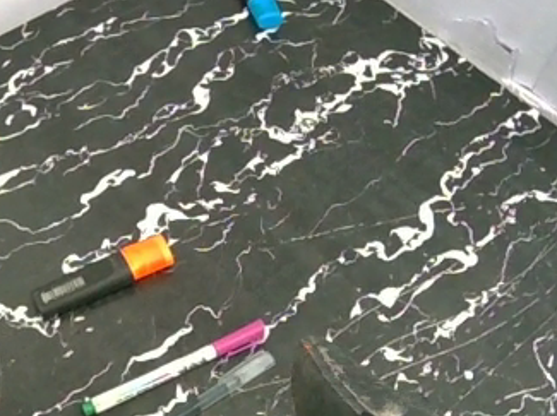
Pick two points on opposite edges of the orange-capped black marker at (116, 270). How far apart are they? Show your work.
Actual span ~ 10.8 cm
Edges: (35, 308), (169, 247)
Span in pixels = sqrt((169 - 35)**2 + (308 - 247)**2) = 147 px
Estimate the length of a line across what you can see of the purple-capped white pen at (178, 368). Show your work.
Actual span ~ 14.1 cm
Edges: (85, 412), (267, 327)
Span in pixels = sqrt((267 - 85)**2 + (412 - 327)**2) = 201 px
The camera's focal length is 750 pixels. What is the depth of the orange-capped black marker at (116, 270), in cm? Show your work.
Depth = focal length * actual span / span in pixels = 750 * 10.8 / 147 = 55.1 cm
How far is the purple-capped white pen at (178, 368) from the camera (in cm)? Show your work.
Depth = focal length * actual span / span in pixels = 750 * 14.1 / 201 = 52.6 cm
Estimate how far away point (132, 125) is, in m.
0.64
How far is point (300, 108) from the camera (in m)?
0.66
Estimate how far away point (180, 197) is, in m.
0.60
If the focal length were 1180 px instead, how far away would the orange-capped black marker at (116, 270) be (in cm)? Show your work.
Depth = focal length * actual span / span in pixels = 1180 * 10.8 / 147 = 86.7 cm
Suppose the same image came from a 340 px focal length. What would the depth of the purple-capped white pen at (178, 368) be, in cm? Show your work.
Depth = focal length * actual span / span in pixels = 340 * 14.1 / 201 = 23.9 cm
